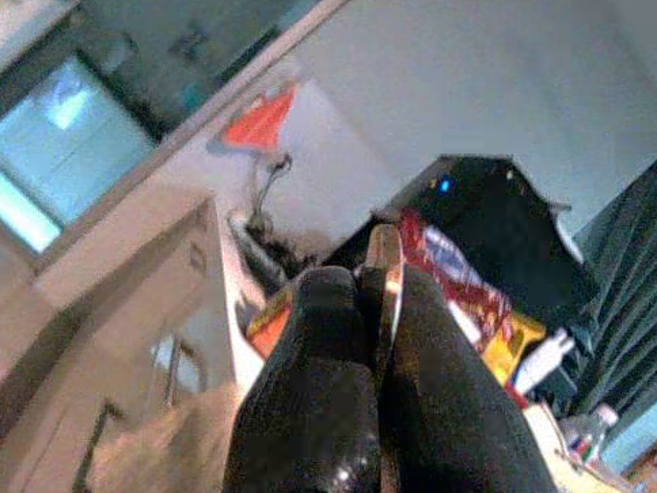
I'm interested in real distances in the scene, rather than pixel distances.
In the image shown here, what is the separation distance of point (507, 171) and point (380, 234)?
2.961 feet

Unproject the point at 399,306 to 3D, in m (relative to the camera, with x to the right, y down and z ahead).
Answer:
(0.010, 0.008, 0.077)

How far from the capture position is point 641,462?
2.894 feet

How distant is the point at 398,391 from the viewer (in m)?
0.068

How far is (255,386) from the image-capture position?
7.1 centimetres

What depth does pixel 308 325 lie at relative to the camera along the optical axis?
75 millimetres

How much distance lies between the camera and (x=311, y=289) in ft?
0.277

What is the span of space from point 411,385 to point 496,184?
90.3cm

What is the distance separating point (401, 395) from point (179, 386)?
643 mm

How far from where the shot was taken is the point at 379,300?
78mm

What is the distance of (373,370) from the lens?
7.2cm

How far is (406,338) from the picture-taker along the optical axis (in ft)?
0.240

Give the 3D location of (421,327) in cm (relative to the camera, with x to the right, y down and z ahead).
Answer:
(1.3, 1.1, 7.4)

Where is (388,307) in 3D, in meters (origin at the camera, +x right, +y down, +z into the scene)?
(0.008, 0.008, 0.076)

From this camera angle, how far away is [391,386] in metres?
0.070
